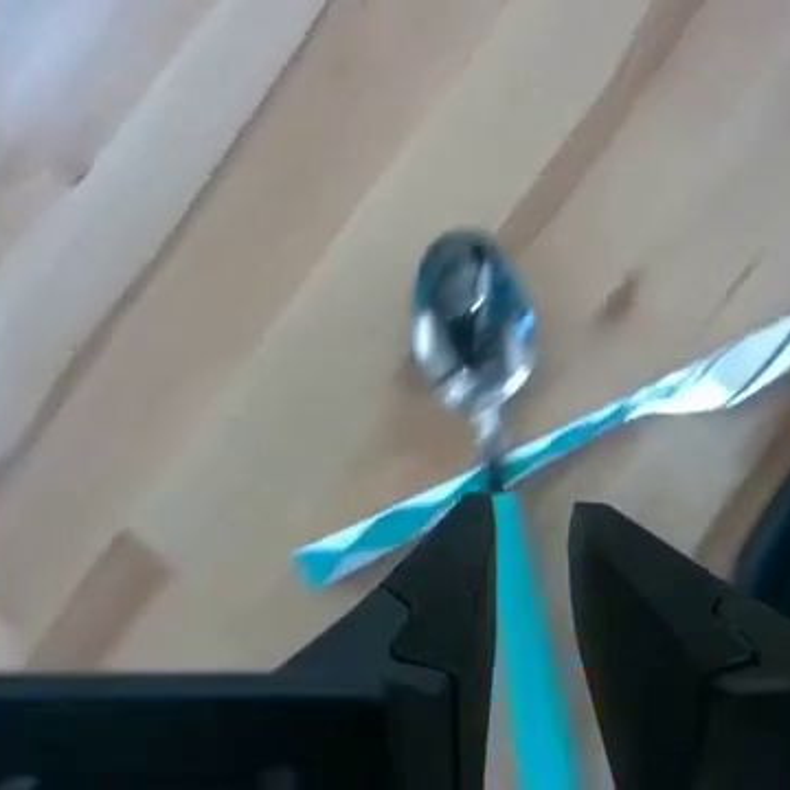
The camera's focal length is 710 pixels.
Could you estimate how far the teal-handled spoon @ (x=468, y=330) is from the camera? about 22.6 cm
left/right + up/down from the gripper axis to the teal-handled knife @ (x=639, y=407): 4.6 cm to the right, 2.6 cm down
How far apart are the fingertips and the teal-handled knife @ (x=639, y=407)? about 13.4 cm
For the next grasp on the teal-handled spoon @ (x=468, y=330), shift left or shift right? left
